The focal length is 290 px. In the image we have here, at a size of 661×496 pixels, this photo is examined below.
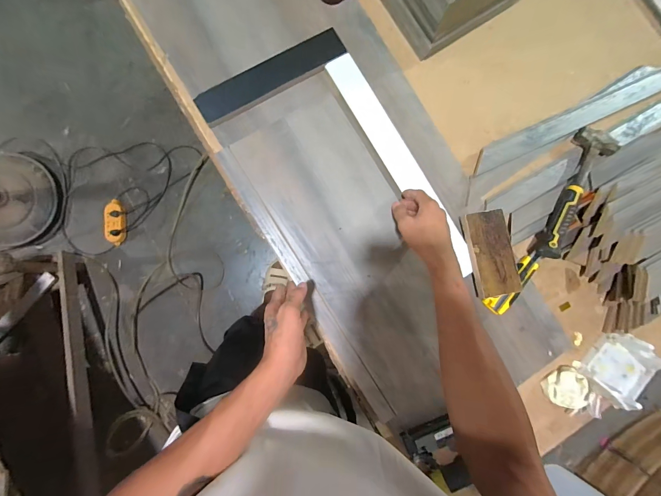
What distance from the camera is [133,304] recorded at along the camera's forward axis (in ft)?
4.087

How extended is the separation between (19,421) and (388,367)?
1.353 metres

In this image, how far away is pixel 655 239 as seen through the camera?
49.6cm

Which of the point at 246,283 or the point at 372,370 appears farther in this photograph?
the point at 246,283

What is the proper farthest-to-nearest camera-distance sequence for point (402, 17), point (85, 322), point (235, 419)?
1. point (85, 322)
2. point (402, 17)
3. point (235, 419)

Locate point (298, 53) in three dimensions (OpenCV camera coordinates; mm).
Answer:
(-59, -353, 528)

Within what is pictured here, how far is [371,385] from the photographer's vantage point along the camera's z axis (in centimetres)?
49.5

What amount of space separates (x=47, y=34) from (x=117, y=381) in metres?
1.514

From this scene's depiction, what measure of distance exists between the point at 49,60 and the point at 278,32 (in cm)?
139.2

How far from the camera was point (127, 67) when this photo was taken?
133.2 centimetres

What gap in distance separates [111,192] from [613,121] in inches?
66.33

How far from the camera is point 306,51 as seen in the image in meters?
0.529

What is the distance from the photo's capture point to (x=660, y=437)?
129.1cm

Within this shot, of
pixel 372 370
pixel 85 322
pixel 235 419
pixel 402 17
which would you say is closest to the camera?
pixel 235 419

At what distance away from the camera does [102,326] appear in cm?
124.9

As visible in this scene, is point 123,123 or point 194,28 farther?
point 123,123

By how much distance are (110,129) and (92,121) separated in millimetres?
76

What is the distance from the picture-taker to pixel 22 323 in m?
1.092

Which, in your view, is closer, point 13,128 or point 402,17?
point 402,17

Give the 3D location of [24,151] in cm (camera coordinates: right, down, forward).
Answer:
(-129.7, -40.9, 123.4)

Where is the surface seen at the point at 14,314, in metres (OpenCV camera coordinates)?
(-1.188, 0.251, 1.096)

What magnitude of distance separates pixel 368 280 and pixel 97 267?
4.308 feet

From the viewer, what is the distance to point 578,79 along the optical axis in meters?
0.589
